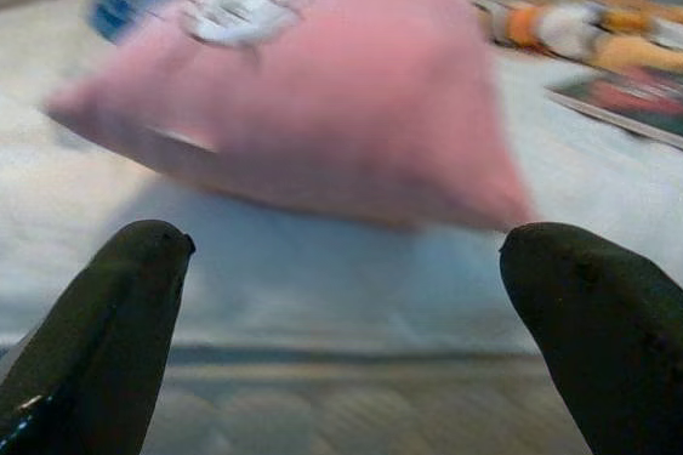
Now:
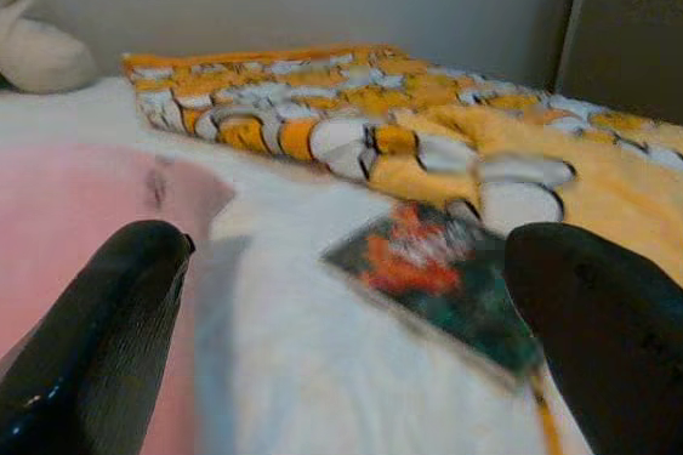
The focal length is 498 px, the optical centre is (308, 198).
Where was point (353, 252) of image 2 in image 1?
[582, 90]
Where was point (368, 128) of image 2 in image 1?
[602, 12]
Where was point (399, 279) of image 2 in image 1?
[629, 105]
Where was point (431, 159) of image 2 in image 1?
[667, 41]
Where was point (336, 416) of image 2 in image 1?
[570, 162]
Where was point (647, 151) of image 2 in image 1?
out of view
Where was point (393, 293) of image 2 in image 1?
[623, 112]
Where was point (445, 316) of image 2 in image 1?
[679, 127]
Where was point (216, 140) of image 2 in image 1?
hidden
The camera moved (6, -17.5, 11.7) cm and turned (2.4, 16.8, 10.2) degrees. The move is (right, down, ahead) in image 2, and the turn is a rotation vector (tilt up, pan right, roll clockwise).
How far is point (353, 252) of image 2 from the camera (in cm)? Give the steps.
In image 1: (582, 90)
Lens distortion: small
Corrected for the turn = (582, 90) rotated by (-2.4, -16.8, -10.2) degrees = (395, 92)
Shift in y = 92 - 252 = -160 px
Pixels from centre = 92 - 198 = -106 px
Depth = (focal length * move down - pixels from centre * move ahead) / shift = (498 * (-17.5) - (-106) * 11.7) / (-160) = (-8715 - (-1240.2)) / (-160) = -7474.8 / (-160) = 46.7 cm
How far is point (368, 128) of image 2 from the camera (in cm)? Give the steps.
In image 1: (602, 12)
Lens distortion: small
Corrected for the turn = (602, 12) rotated by (-2.4, -16.8, -10.2) degrees = (398, 22)
Shift in y = 22 - 128 = -106 px
Pixels from centre = 22 - 198 = -176 px
Depth = (focal length * move down - pixels from centre * move ahead) / shift = (498 * (-17.5) - (-176) * 11.7) / (-106) = (-8715 - (-2059.2)) / (-106) = -6655.8 / (-106) = 62.8 cm
